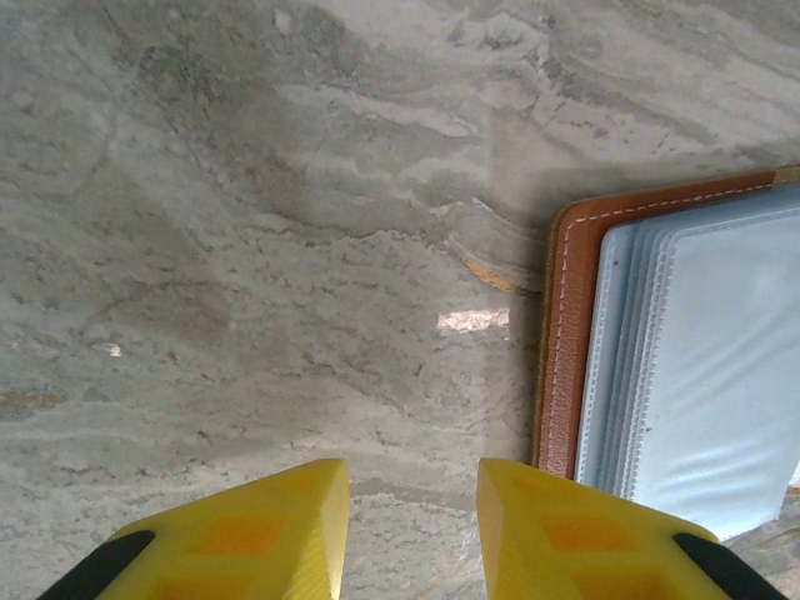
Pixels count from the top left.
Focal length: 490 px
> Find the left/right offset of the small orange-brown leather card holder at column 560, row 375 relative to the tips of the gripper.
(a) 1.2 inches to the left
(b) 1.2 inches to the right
b
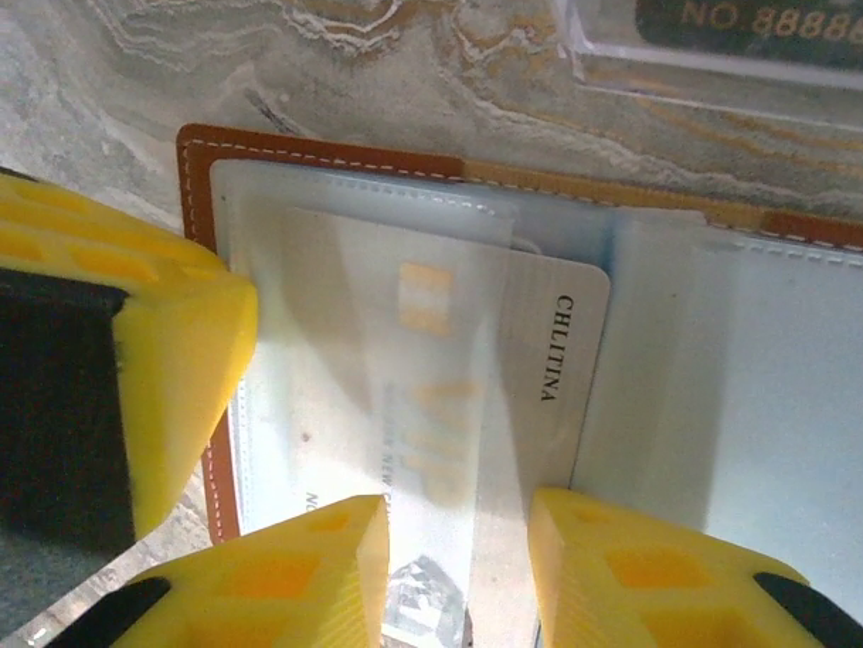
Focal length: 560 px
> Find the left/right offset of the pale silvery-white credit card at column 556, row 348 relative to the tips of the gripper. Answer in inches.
0.6 inches to the right
